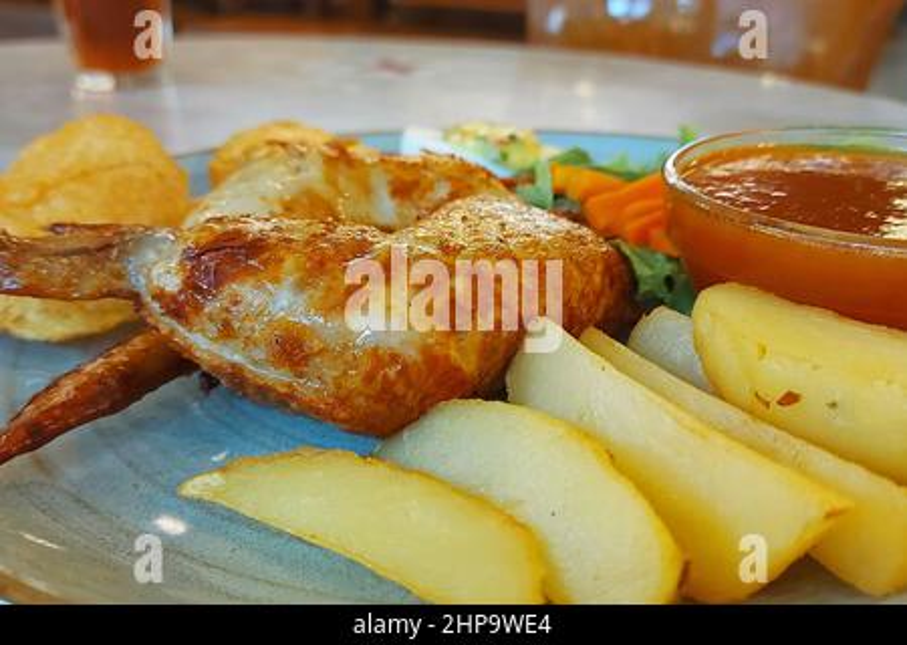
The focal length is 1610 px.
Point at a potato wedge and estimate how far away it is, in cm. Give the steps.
Location: (385, 521)
Edges: (184, 484), (543, 573)
Span in pixels = sqrt((543 - 184)^2 + (573 - 484)^2) = 370 px
Physical span: about 6.9 cm
Distance from the camera = focal length * physical span / span in pixels = 1610 * 6.9 / 370 = 30.0 cm
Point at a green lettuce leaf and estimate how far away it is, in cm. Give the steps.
Location: (660, 279)
Edges: (613, 240), (692, 309)
Span in pixels = sqrt((692 - 613)^2 + (309 - 240)^2) = 105 px
Physical span: about 2.6 cm
Distance from the camera = focal length * physical span / span in pixels = 1610 * 2.6 / 105 = 39.9 cm
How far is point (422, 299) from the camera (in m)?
0.321
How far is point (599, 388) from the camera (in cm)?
31.5
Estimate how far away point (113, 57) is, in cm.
58.2
